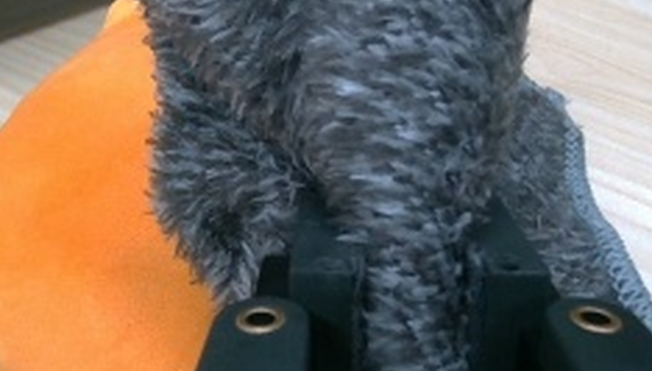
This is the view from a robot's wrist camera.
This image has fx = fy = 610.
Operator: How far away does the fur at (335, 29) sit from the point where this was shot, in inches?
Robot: 3.2
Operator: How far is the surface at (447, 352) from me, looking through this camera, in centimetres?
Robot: 8.0
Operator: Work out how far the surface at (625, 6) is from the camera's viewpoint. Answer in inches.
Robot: 11.4
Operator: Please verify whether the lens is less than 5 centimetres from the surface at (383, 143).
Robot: No
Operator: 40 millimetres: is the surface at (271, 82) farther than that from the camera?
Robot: Yes
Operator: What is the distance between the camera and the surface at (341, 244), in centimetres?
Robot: 8.1
